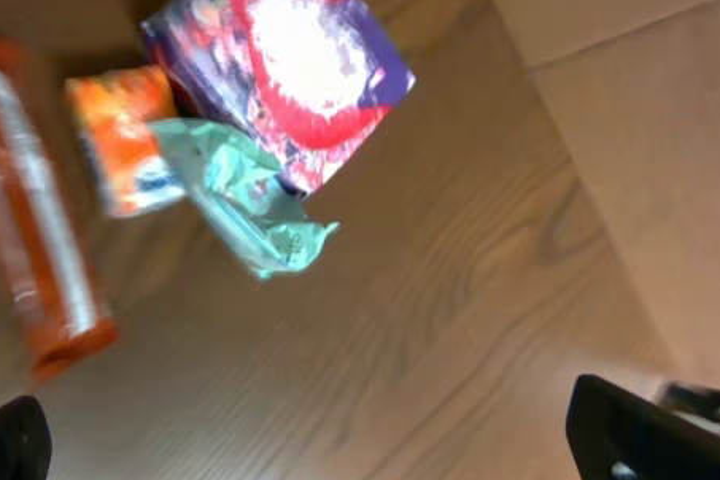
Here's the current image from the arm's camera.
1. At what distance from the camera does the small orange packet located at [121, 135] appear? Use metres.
About 0.279 m
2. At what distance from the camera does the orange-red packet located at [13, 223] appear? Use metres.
About 0.262 m
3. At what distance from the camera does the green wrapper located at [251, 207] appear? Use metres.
About 0.284 m
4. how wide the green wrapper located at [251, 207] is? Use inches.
About 1.9 in
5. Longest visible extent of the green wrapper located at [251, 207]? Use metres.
About 0.113 m
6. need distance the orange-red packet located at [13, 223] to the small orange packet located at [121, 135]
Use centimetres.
About 7.1 cm
